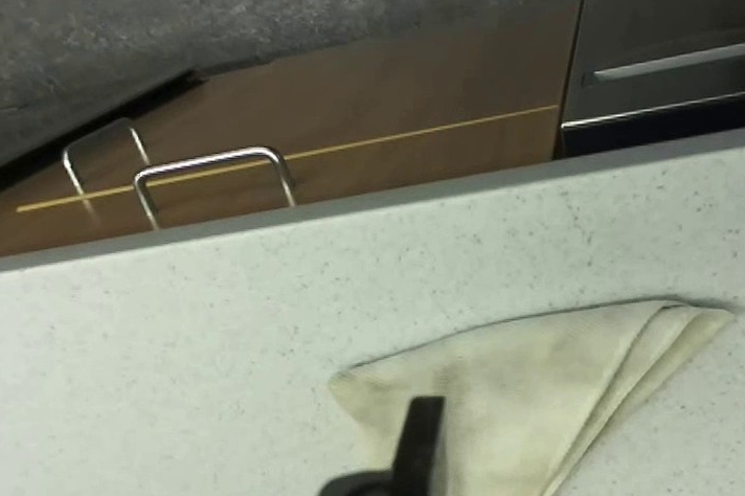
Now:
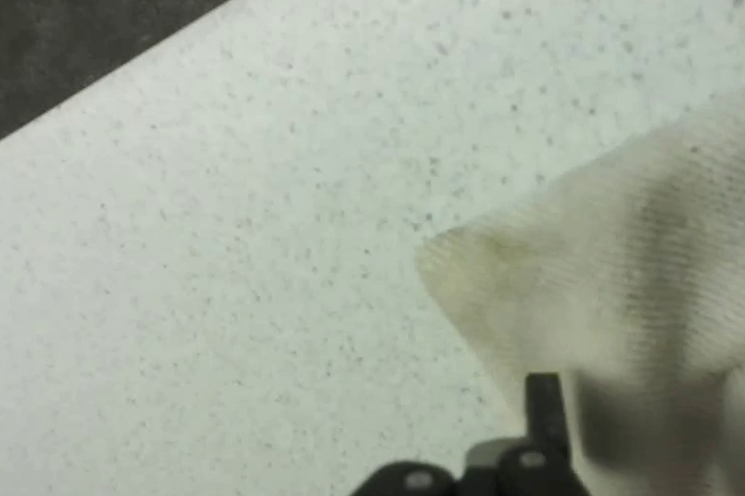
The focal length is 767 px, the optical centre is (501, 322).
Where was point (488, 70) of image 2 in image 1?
[326, 297]
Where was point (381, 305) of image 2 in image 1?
[259, 387]
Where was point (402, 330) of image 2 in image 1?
[270, 398]
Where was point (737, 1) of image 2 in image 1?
[432, 291]
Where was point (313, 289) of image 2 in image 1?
[215, 378]
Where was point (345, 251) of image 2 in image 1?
[239, 362]
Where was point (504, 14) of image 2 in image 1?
[335, 278]
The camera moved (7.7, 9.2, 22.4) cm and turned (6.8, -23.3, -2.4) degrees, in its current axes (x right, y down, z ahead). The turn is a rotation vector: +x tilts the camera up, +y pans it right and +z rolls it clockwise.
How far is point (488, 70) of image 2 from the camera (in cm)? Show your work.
Same point in image 1: (326, 297)
Lens distortion: small
With the camera's turn undone = (326, 297) rotated by (-6.8, 23.3, 2.4) degrees = (642, 389)
Shift in y = 389 - 70 = 319 px
Pixels from centre = 389 - 322 = 67 px
Depth = (focal length * move down - pixels from centre * move ahead) / shift = (767 * 9.2 - 67 * 22.4) / 319 = (7056.4 - 1500.8) / 319 = 5555.6 / 319 = 17.4 cm
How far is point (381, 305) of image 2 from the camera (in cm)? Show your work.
Same point in image 1: (259, 387)
Lens distortion: small
With the camera's turn undone = (259, 387) rotated by (-6.8, 23.3, 2.4) degrees = (573, 473)
Shift in x = 573 - 381 = 192 px
Pixels from centre = 573 - 501 = 72 px
Depth = (focal length * move right - pixels from centre * move ahead) / shift = (767 * 7.7 - 72 * 22.4) / 192 = (5905.9 - 1612.8) / 192 = 4293.1 / 192 = 22.4 cm
